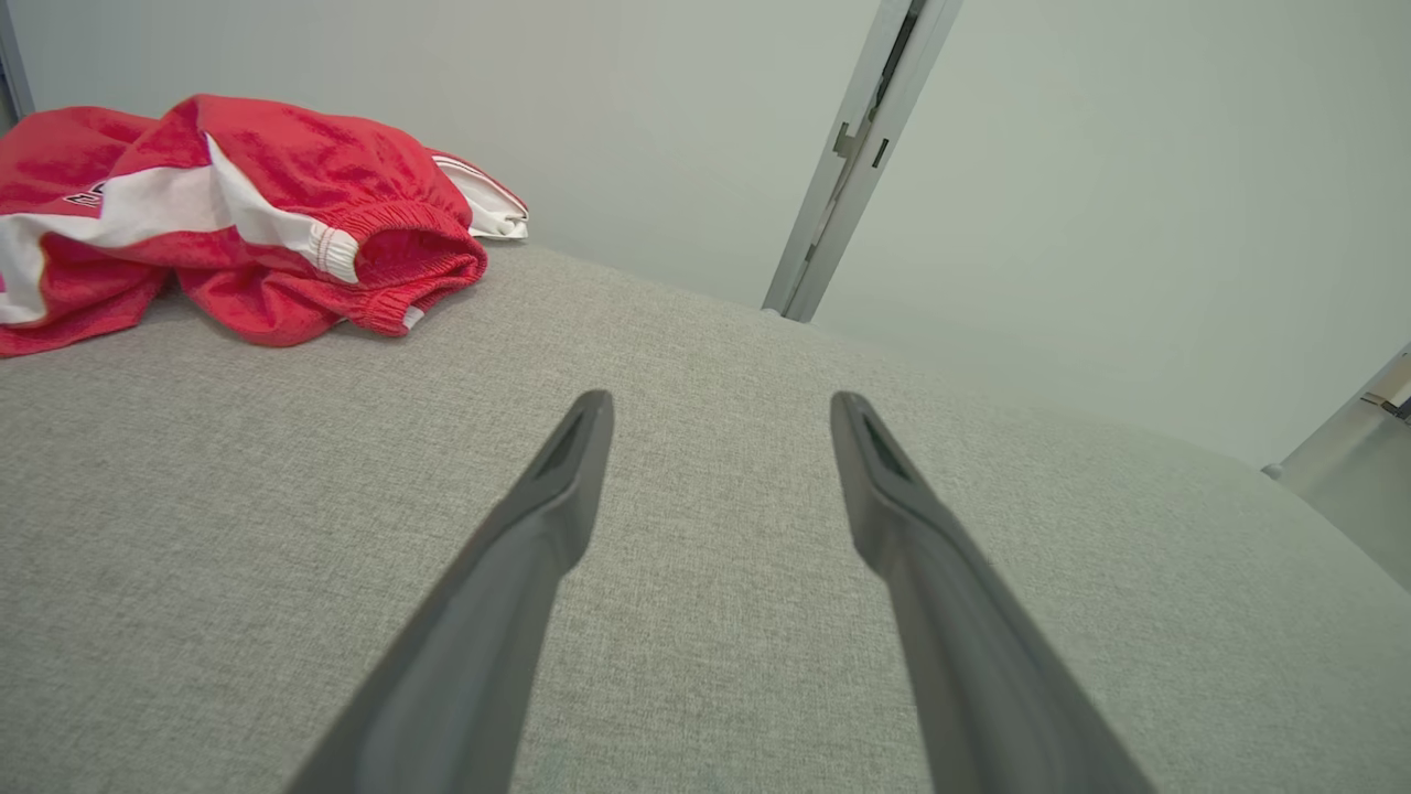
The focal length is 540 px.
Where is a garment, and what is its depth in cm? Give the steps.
Position in the image: (271, 200)
Edge pixels: (257, 101), (265, 343)
Size in the image = sqrt((265 - 257)^2 + (343 - 101)^2) = 242 px
Actual size ≈ 11.4 cm
Depth = focal length * actual size / size in the image = 540 * 11.4 / 242 = 25.4 cm
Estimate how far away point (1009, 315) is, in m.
0.772
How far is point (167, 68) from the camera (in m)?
0.588
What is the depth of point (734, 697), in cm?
18.8
